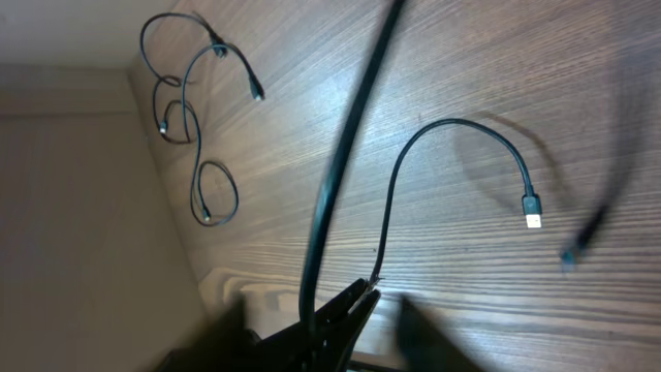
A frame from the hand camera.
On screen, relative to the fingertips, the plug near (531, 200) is higher.
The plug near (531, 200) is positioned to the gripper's right.
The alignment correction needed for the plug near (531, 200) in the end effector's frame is 21 cm right and 9 cm down.
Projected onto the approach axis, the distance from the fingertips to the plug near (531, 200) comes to 24 cm.
